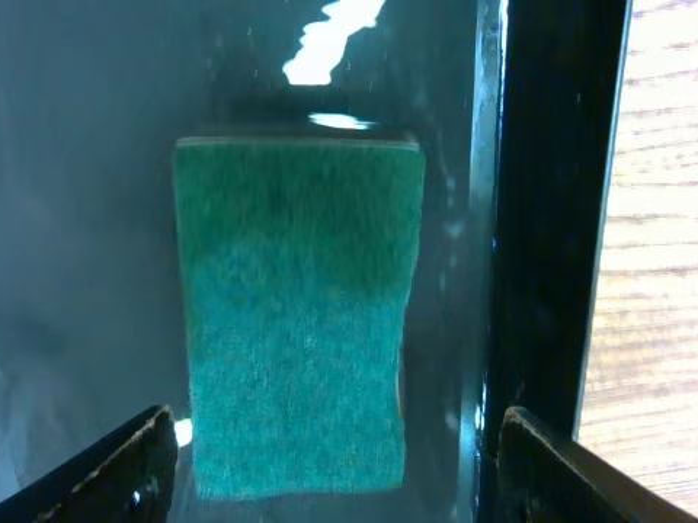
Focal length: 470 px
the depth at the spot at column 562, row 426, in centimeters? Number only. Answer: 12.1
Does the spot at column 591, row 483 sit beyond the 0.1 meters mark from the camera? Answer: no
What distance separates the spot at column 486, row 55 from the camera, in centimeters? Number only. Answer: 12.7
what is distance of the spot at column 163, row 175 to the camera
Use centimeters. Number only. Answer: 12.7
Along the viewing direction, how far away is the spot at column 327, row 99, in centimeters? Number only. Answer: 12.6
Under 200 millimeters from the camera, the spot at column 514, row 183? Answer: yes
